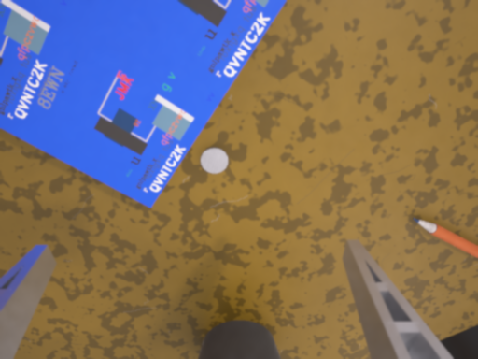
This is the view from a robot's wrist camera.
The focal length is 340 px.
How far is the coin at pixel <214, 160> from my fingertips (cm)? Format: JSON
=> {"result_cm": 10.2}
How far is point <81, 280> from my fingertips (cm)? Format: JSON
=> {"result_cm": 18.1}
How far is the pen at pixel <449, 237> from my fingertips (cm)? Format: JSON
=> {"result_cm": 20.7}
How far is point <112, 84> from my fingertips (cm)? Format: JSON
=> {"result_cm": 9.9}
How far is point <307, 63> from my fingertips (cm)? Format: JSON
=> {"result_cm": 13.2}
